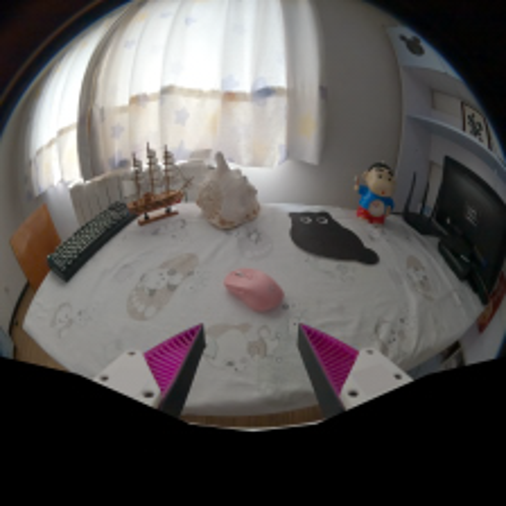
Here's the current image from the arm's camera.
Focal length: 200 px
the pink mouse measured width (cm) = 6.1
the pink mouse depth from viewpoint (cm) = 31.9
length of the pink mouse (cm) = 9.6
